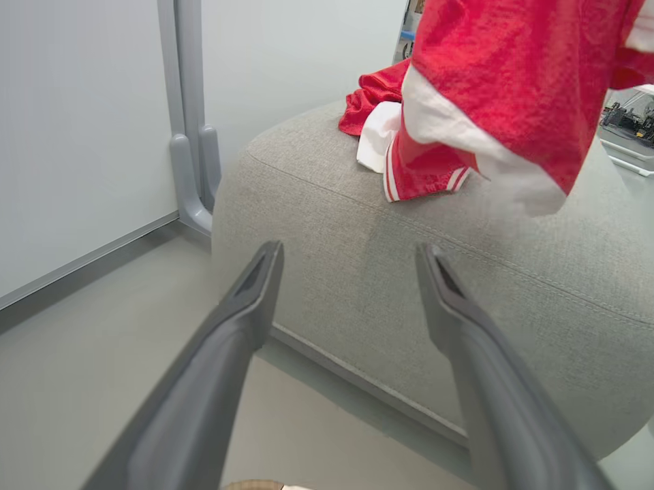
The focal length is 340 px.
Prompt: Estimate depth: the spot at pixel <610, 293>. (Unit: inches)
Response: 10.6 inches.

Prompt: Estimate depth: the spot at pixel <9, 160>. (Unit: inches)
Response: 15.1 inches.

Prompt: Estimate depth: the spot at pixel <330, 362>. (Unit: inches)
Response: 16.7 inches.

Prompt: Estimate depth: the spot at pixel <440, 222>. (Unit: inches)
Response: 12.3 inches.

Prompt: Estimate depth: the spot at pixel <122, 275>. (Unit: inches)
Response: 23.0 inches.

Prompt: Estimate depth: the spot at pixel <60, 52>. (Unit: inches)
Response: 15.0 inches.

